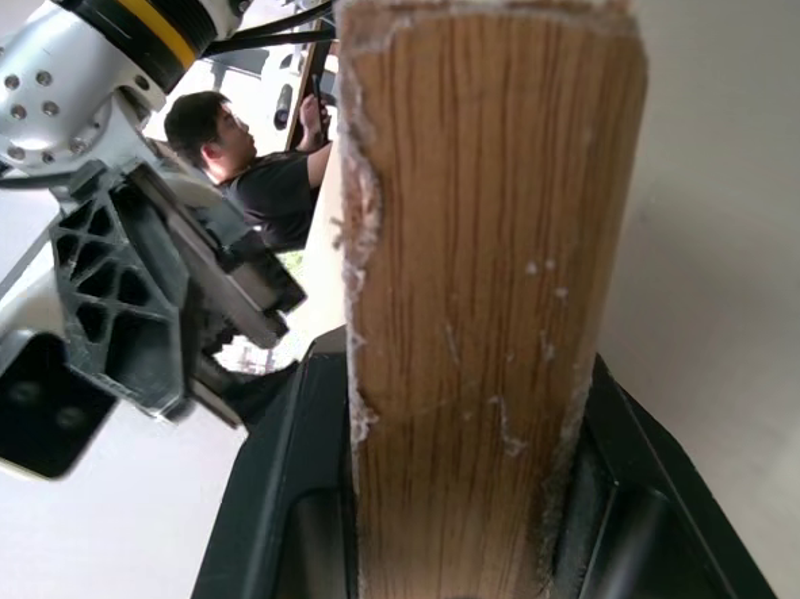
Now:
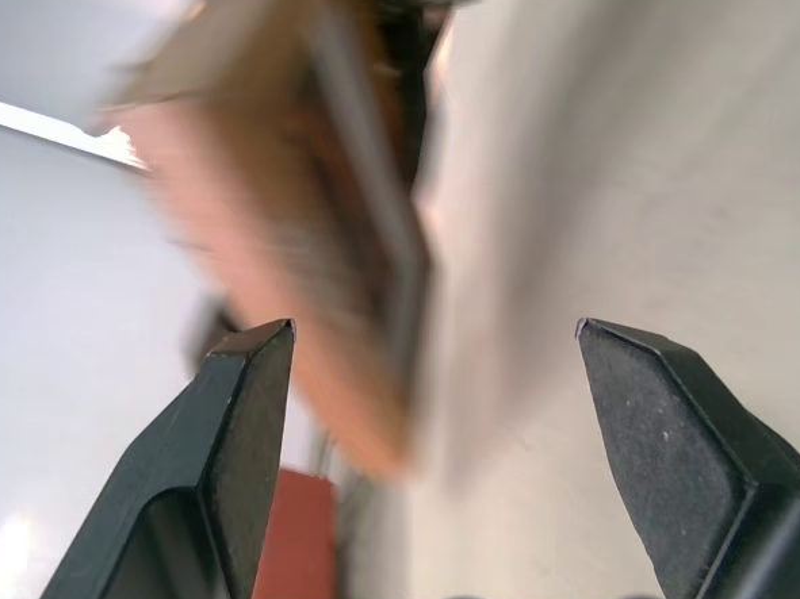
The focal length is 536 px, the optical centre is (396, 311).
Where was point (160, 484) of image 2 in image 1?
on the gripper
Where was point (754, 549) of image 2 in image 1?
on the gripper
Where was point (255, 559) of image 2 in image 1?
on the gripper
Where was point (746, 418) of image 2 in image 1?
on the gripper
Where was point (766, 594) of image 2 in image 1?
on the gripper
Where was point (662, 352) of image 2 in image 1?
on the gripper
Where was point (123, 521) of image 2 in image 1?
on the gripper
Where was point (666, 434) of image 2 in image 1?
on the gripper
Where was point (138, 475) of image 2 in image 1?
on the gripper
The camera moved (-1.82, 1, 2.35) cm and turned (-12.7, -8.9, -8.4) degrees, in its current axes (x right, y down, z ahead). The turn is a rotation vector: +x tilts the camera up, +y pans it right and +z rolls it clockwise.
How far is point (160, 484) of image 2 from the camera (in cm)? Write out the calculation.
Match in image 1: it moves with the camera, so can't triangulate
Depth ≈ 6.0 cm
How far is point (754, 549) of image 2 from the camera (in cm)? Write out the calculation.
Match in image 1: it moves with the camera, so can't triangulate
Depth ≈ 6.2 cm
